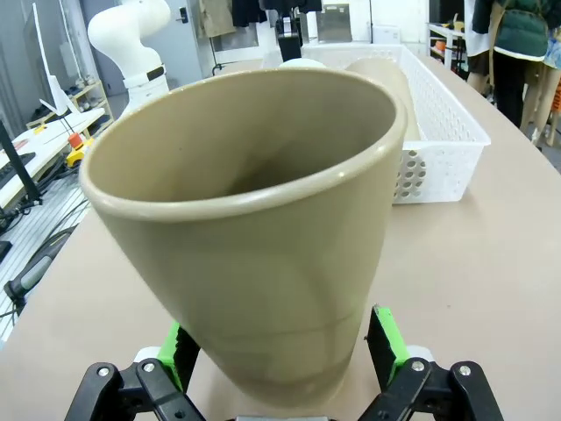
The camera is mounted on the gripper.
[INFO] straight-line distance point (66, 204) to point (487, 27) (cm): 212
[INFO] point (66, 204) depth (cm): 64
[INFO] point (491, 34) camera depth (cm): 128
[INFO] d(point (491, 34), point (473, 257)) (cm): 182
